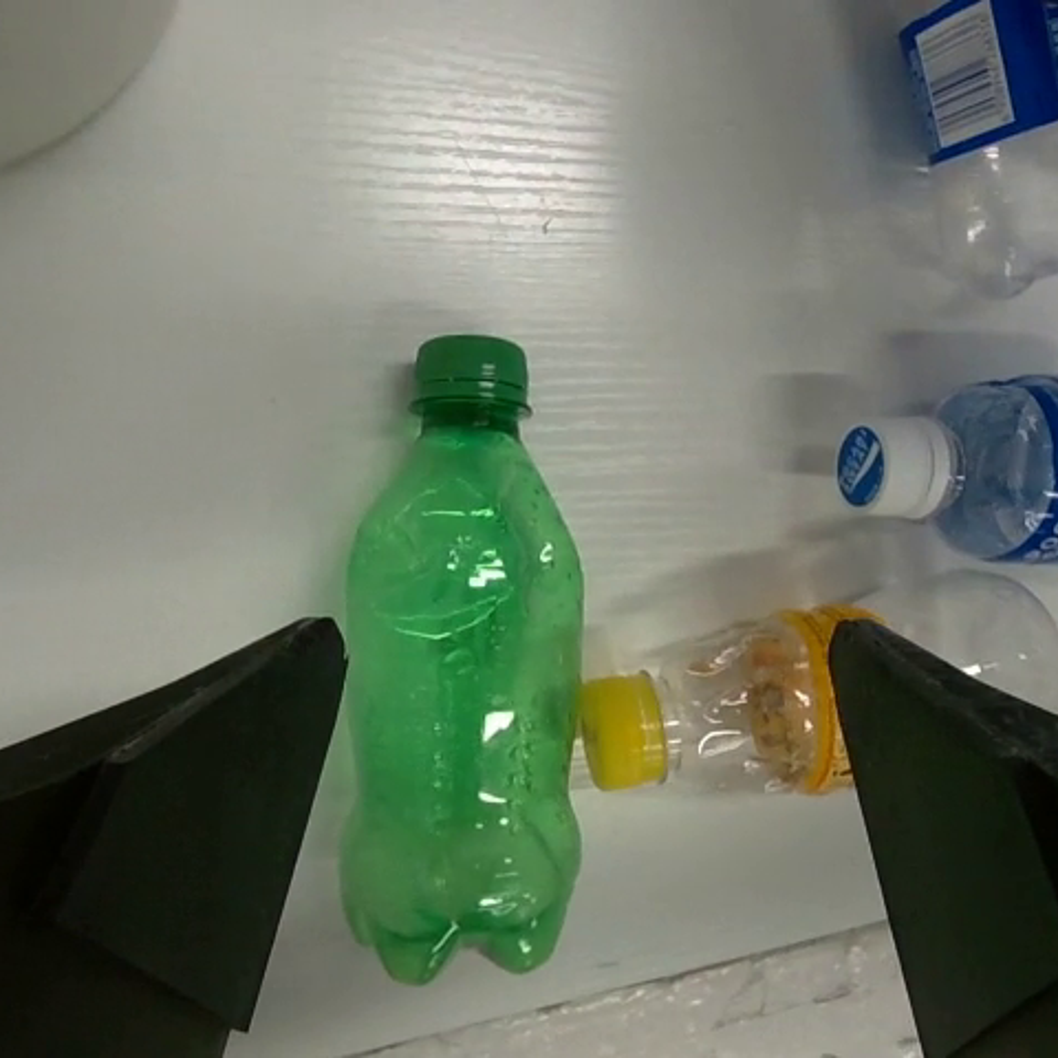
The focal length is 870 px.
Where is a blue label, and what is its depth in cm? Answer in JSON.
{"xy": [1003, 67], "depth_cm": 24.4}
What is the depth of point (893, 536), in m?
0.30
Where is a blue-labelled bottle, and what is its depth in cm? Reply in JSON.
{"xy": [1039, 468], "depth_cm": 25.2}
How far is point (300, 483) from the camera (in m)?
0.23
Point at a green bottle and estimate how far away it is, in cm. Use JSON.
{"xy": [461, 847], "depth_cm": 20.5}
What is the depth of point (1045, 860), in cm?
7.5
